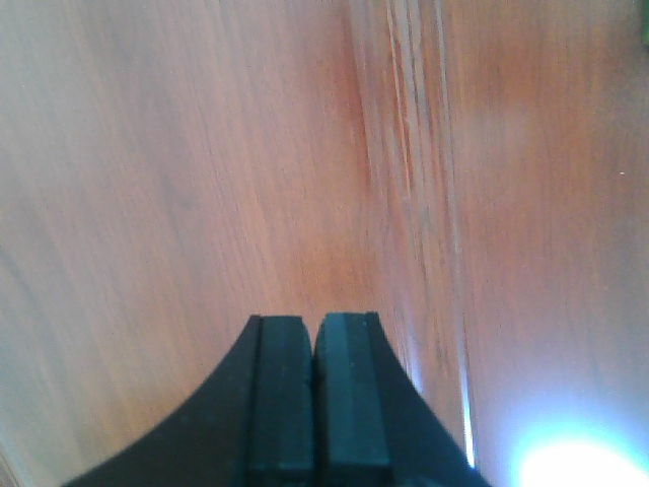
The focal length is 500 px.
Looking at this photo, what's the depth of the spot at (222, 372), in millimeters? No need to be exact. 85 mm.
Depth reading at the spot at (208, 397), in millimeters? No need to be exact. 78 mm.
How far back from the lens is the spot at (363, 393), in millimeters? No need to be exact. 79 mm.
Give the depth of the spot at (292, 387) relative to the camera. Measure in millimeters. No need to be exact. 81 mm.
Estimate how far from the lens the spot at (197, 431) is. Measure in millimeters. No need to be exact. 69 mm.
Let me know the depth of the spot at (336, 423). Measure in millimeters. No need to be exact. 71 mm.
